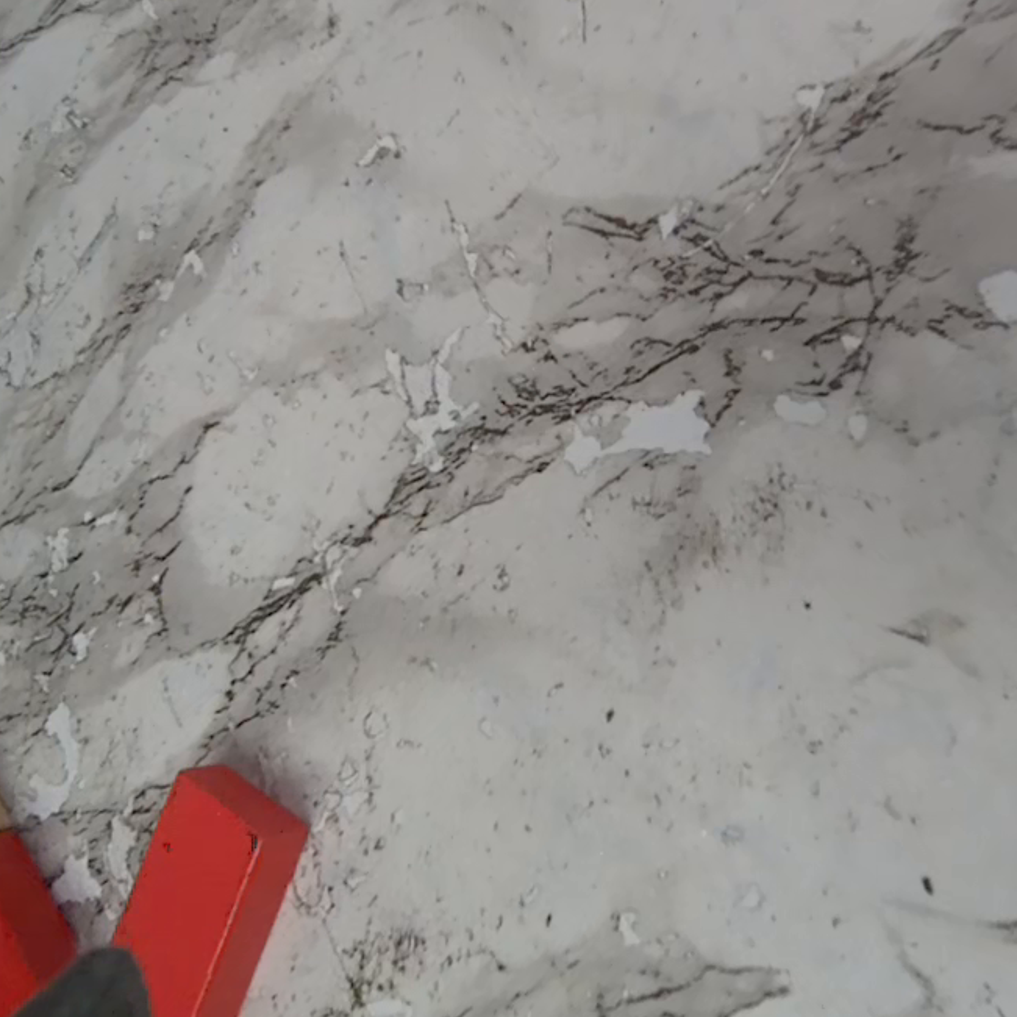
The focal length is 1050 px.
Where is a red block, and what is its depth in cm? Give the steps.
Pixel: (225, 845)
Edges: (123, 915), (255, 965)
Span in the image = sqrt((255 - 123)**2 + (965 - 915)**2) = 141 px
True span ~ 3.1 cm
Distance = focal length * true span / span in the image = 1050 * 3.1 / 141 = 23.1 cm
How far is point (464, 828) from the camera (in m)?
0.22
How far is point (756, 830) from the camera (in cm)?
20.2
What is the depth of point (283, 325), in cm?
26.6
